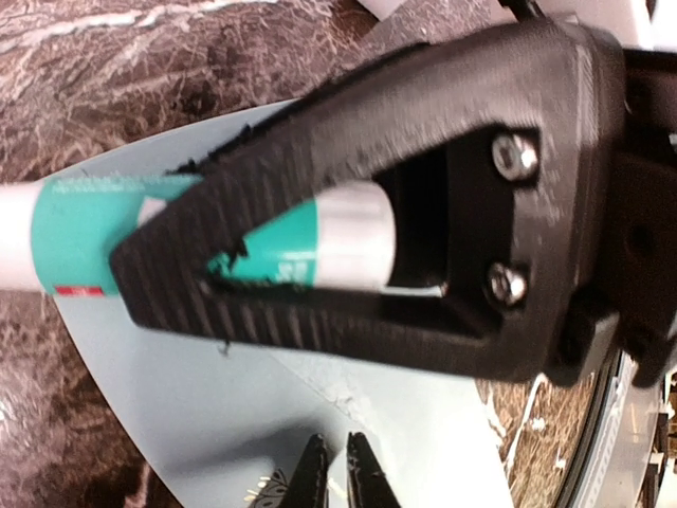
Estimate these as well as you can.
Along the gripper's own axes, the teal-and-white glue stick at pixel column 61, row 224 is offset from the fingertips by 0.05 m to the left, 0.07 m up and 0.02 m back.
To line the gripper up with the small white cap at pixel column 355, row 217, it should move 0.00 m to the right and 0.07 m up.
